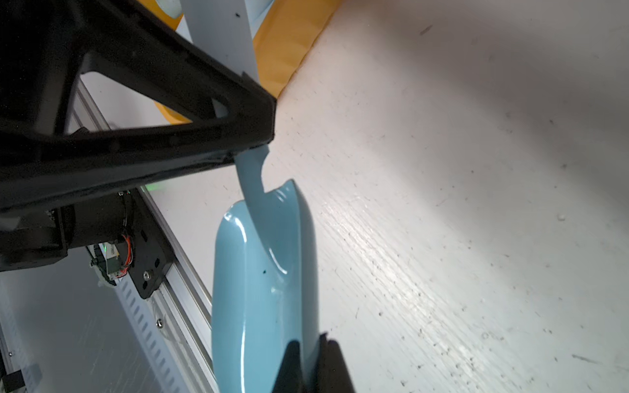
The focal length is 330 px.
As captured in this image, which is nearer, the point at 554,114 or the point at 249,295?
the point at 249,295

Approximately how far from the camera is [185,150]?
95 mm

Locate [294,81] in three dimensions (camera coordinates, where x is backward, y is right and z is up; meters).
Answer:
(-0.258, -0.017, 0.087)

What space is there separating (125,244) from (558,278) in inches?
15.75

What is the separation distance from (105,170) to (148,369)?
389mm

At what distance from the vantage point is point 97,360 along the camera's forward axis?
45.8cm

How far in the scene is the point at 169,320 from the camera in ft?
1.20

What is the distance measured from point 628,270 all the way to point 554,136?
6.8cm

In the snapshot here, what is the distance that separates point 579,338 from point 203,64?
0.21 m

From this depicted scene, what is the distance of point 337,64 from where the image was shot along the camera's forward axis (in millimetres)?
237

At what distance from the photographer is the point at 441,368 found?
21.6 centimetres

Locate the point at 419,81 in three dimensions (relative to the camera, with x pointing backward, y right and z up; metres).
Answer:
(-0.207, 0.067, 0.069)

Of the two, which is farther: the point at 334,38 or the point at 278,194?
the point at 334,38

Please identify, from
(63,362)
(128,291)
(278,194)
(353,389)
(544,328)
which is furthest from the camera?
(63,362)

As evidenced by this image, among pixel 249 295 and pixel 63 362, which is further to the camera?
pixel 63 362

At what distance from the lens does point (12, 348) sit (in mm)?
647

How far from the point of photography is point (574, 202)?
173 mm

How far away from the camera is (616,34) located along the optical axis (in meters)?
0.16

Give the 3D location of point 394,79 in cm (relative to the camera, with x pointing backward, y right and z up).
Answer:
(-21.5, 5.3, 7.3)

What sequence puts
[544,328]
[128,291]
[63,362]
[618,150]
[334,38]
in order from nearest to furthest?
[618,150]
[544,328]
[334,38]
[128,291]
[63,362]

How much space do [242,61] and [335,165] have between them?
0.455 ft

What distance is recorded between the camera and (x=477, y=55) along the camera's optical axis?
0.619 ft
